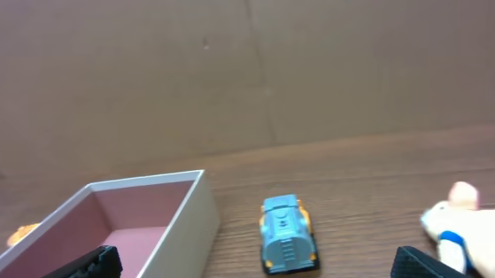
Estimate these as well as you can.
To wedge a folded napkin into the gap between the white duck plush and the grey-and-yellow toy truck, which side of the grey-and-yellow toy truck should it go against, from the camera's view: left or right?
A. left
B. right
B. right
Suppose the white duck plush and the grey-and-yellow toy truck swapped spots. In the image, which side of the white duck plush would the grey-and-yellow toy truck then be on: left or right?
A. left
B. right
B. right
